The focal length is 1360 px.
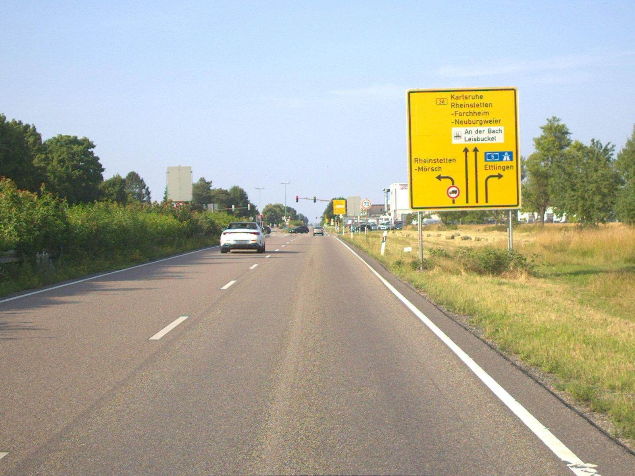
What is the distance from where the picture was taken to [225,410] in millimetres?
10733

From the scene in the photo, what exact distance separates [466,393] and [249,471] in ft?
13.1

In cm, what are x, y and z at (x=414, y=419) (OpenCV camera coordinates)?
(73, 136, 1029)

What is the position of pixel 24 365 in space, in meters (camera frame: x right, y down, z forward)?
(-2.95, 1.28, 13.75)

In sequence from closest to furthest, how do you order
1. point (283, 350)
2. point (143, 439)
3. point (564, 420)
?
point (143, 439)
point (564, 420)
point (283, 350)

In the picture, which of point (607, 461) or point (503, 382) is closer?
point (607, 461)

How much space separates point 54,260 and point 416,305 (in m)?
10.5

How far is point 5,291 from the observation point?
975 inches

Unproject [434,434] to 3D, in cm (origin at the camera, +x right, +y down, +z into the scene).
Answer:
(82, 136, 952)

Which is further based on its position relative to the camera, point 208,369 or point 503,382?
point 208,369

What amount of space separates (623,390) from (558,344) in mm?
4153

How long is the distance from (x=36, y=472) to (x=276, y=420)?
2511mm

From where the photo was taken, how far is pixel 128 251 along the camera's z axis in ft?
140

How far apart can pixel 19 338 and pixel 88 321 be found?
8.65ft

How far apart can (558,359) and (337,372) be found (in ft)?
8.35

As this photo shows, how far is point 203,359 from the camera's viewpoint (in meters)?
14.5

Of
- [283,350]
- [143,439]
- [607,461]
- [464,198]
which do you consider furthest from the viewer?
[464,198]

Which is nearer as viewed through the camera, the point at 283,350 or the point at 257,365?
the point at 257,365

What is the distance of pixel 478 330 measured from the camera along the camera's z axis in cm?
1904

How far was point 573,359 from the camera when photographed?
14.8 meters

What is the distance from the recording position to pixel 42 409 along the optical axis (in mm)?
10693

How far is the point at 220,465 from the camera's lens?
27.8 feet

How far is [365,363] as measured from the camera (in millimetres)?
14096
